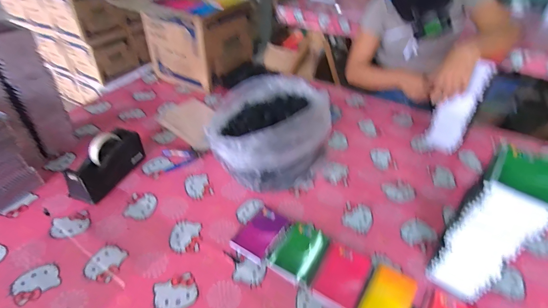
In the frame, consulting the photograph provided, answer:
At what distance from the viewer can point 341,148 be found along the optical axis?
997mm

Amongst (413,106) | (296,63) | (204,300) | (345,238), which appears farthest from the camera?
(296,63)

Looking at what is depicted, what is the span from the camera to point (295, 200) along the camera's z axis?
31.89 inches

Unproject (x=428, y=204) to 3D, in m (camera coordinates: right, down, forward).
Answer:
(0.409, 0.134, 0.824)

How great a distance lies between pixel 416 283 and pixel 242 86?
722mm

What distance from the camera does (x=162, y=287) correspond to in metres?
0.620

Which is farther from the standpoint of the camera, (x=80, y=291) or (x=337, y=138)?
(x=337, y=138)

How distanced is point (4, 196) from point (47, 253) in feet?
0.687

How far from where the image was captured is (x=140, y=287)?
618mm

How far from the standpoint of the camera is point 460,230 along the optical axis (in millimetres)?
547

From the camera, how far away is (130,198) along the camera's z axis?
2.630 ft

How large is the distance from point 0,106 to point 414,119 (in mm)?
1235

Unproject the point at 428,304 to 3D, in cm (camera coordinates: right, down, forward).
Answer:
(29.9, 29.2, 60.4)

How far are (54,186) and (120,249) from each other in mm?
343

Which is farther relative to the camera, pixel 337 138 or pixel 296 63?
pixel 296 63

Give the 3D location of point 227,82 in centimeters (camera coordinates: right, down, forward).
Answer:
(-19.2, -29.4, 127.9)

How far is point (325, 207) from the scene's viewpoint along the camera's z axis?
79.7cm

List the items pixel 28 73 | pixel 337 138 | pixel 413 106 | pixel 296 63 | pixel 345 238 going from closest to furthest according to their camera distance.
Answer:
pixel 345 238 < pixel 28 73 < pixel 337 138 < pixel 413 106 < pixel 296 63

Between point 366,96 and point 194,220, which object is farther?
point 366,96

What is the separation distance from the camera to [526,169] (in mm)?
495

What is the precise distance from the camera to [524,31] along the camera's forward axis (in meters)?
2.014

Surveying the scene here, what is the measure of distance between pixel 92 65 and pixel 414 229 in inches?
92.93

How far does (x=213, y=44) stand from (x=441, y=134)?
0.836 meters
